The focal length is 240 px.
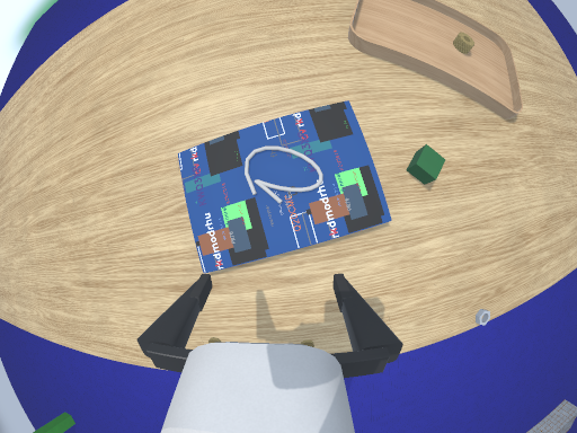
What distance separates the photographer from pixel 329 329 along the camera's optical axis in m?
0.240

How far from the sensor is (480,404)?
74.7 cm

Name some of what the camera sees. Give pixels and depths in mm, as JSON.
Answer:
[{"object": "cube", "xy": [426, 165], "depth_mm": 217}, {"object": "tray", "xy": [435, 45], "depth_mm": 250}, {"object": "book", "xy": [299, 215], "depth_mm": 234}, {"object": "gear", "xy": [463, 43], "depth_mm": 228}, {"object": "nut", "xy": [485, 317], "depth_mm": 220}]

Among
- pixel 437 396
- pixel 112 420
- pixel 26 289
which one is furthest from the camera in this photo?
pixel 112 420

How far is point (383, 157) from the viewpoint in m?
0.249

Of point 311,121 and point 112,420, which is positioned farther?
point 112,420

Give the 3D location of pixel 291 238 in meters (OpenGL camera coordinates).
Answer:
(0.003, -0.021, -0.234)

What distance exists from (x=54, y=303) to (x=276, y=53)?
56.7 cm

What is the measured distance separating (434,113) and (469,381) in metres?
1.345

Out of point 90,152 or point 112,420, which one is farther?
point 112,420

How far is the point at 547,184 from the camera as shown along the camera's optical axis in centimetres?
22.4

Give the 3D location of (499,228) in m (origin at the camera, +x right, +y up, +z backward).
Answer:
(0.280, -0.016, -0.230)

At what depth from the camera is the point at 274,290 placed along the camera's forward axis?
0.813ft

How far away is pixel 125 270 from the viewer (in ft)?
0.863

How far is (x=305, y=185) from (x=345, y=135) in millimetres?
68

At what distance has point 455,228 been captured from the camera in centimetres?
23.6

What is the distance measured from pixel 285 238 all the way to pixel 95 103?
406mm

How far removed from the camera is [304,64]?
26.3 cm
